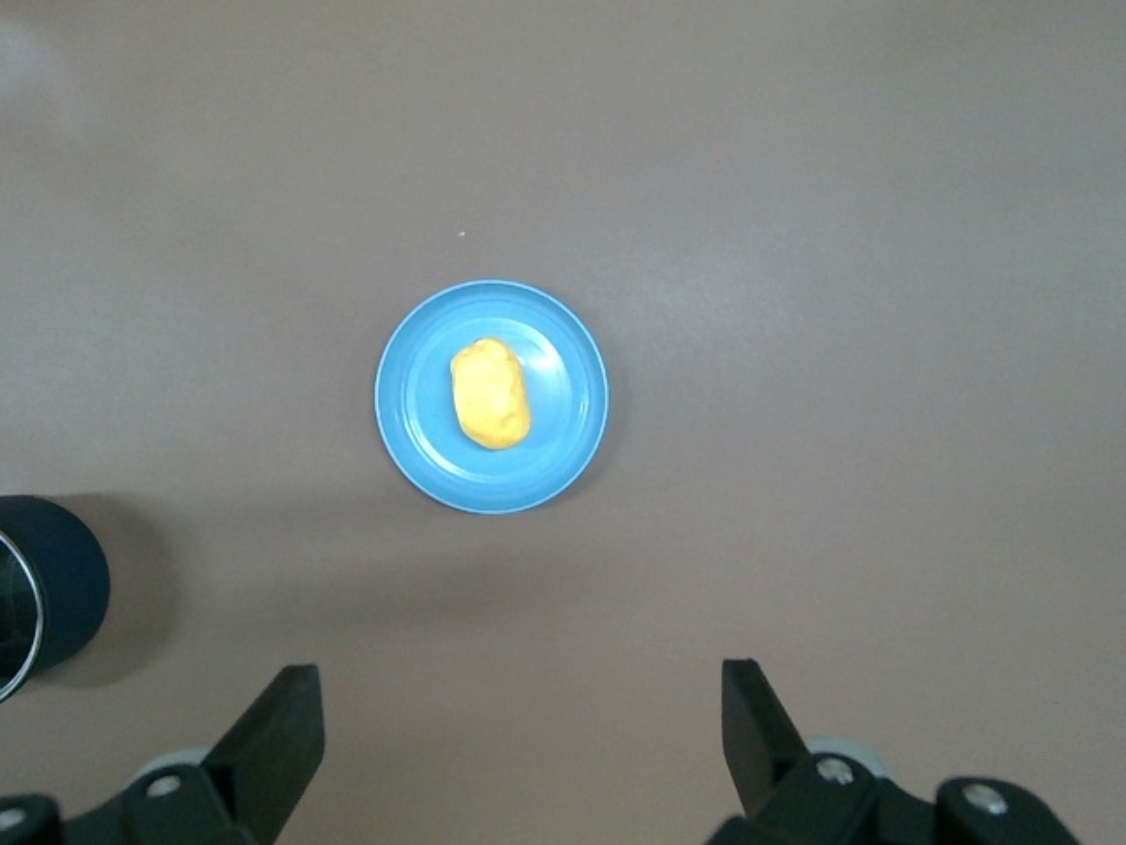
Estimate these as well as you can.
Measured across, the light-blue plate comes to 19.6 centimeters.
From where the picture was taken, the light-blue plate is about 59.4 centimeters away.
